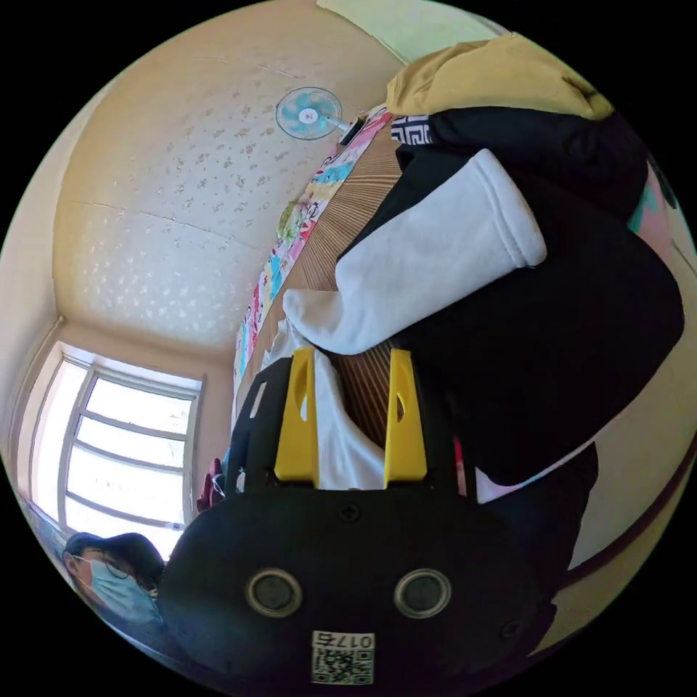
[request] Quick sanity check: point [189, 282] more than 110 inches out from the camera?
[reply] no
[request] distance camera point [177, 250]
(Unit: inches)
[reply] approximately 45.1 inches
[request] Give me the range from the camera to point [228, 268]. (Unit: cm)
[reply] approximately 142.3 centimeters
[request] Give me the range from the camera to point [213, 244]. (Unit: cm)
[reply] approximately 124.1 centimeters
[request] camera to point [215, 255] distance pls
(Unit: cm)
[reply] approximately 130.8 centimeters
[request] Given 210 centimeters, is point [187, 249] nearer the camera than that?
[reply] yes
